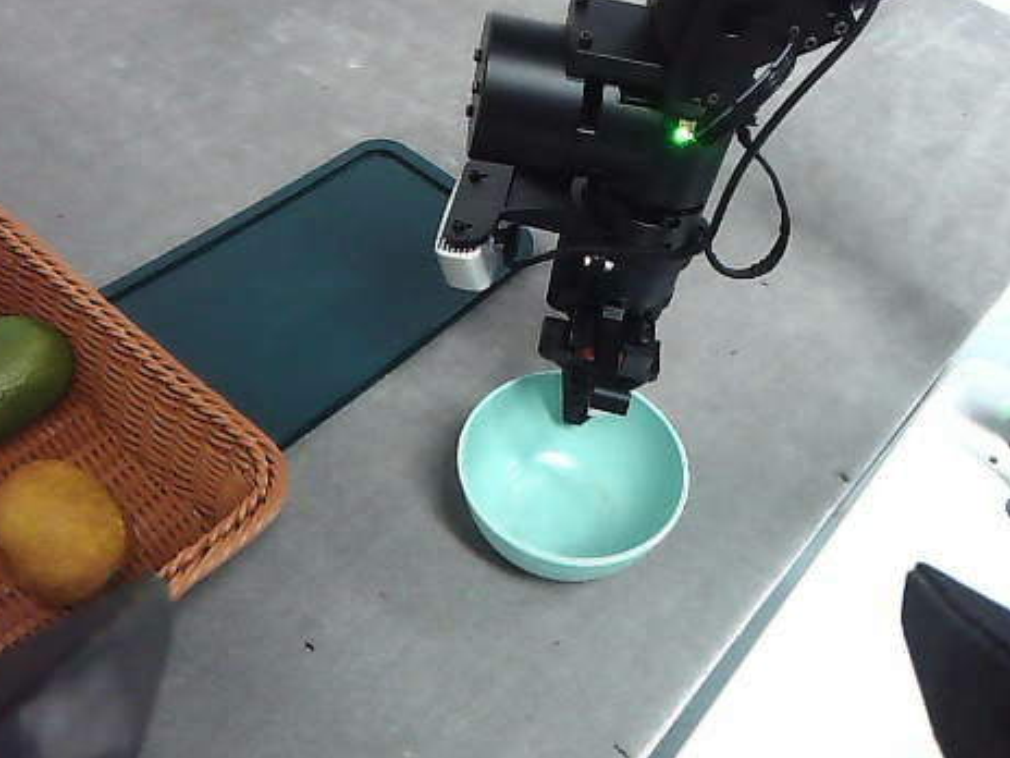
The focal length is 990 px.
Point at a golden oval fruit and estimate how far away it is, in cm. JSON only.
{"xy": [57, 528], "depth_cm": 45.0}
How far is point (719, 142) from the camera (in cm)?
40.1
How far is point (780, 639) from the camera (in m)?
0.522
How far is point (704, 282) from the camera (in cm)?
68.9
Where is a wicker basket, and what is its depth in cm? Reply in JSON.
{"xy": [201, 467], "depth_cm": 50.4}
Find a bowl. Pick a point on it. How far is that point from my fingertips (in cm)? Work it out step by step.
Where the fingertips would meet: at (548, 595), depth ≈ 12.3 cm
Bowl: at (573, 480), depth ≈ 55.8 cm
Forward = object depth - fingertip depth = 55.8 - 12.3 = 43.5 cm
Right of the fingertips ≈ 1.7 cm
Down from the fingertips ≈ 3.9 cm
Total distance = √(forward² + right² + down²) = √(43.5² + 1.7² + 3.9²) = 43.7 cm
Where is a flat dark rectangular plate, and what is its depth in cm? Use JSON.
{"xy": [297, 282], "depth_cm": 63.8}
